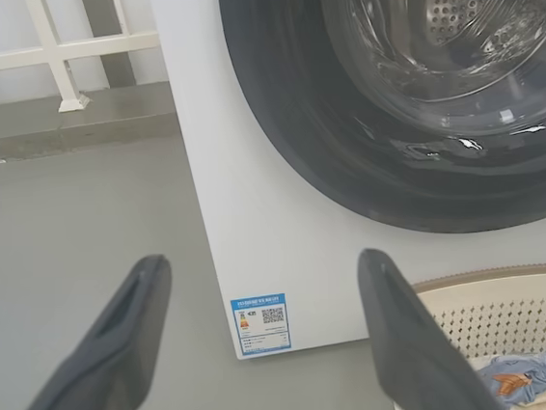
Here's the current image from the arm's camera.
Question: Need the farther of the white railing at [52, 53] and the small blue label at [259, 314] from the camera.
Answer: I'd go with the white railing.

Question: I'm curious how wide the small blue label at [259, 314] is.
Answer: That'd be about 6.3 cm.

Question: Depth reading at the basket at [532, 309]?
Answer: About 56.9 cm.

